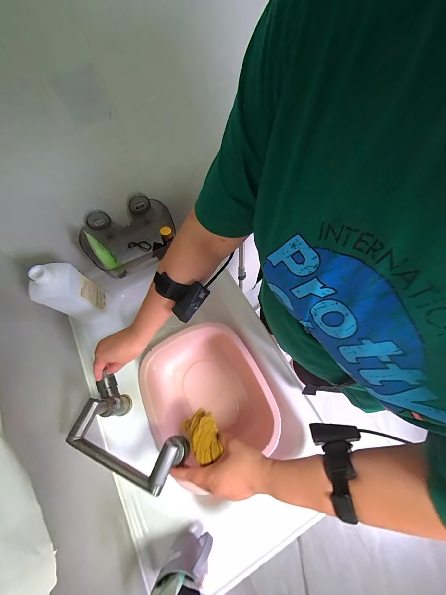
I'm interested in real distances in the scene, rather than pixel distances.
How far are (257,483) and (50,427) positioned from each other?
377mm

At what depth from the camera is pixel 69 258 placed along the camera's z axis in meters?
0.617

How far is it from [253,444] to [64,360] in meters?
0.510

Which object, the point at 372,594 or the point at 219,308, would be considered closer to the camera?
the point at 219,308

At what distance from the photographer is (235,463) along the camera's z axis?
1.158ft

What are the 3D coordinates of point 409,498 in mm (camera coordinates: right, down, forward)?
(204, 219, 241)

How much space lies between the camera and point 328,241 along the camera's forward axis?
20.5 centimetres

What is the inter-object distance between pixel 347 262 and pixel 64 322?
0.660 m

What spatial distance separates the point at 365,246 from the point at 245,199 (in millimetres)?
150

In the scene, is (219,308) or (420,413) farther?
(219,308)

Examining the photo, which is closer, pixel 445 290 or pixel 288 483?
pixel 445 290

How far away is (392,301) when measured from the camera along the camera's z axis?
17.7 centimetres

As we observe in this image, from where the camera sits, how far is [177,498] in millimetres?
481

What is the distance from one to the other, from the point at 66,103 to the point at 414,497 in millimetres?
691

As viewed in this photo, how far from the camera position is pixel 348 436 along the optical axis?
335 mm

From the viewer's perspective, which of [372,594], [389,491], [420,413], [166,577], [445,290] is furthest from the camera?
[372,594]

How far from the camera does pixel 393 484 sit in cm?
25.6

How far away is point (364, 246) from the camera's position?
0.605 ft

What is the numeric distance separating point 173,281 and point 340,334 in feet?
0.880

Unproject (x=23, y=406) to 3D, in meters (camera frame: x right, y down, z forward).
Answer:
(-0.355, 0.195, 0.392)

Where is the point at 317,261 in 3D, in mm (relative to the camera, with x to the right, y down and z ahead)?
(95, -36, 220)

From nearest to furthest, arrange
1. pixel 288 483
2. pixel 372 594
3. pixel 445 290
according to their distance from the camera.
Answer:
pixel 445 290
pixel 288 483
pixel 372 594

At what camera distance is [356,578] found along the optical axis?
40.44 inches
